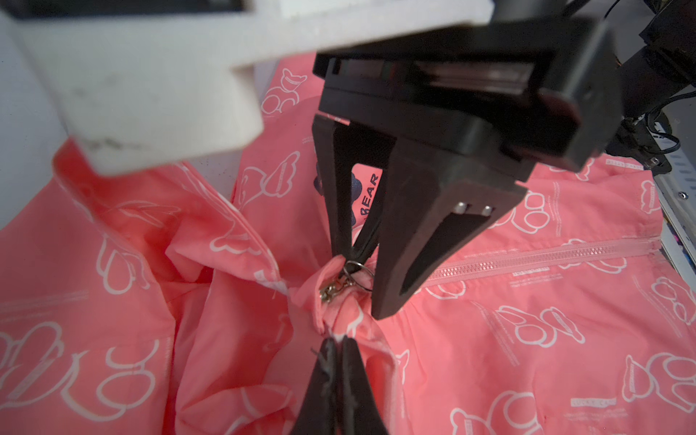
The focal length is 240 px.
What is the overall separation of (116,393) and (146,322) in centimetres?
3.4

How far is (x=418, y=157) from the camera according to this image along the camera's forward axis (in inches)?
2.95

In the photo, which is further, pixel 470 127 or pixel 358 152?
pixel 358 152

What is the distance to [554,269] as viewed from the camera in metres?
0.210

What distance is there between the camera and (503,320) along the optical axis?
188 mm

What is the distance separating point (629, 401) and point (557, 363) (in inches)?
2.07

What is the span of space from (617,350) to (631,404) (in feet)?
0.104

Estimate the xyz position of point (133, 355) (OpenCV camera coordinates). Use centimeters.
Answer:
(-11.9, 7.4, 13.6)

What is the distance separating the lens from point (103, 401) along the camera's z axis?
4.80 inches

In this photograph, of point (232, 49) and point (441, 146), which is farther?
point (441, 146)

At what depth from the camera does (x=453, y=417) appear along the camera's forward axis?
16.1cm

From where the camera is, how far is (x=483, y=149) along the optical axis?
0.070 metres

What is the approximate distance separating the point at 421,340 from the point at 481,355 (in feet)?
0.143

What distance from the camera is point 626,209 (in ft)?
0.754

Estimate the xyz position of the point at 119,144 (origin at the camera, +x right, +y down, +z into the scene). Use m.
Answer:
(-0.044, -0.013, 0.047)

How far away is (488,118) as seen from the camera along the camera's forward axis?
7.5 centimetres

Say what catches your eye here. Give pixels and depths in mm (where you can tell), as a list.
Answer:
- navy logo (361,192)
- zipper (527,259): 208 mm

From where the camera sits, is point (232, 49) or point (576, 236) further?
point (576, 236)
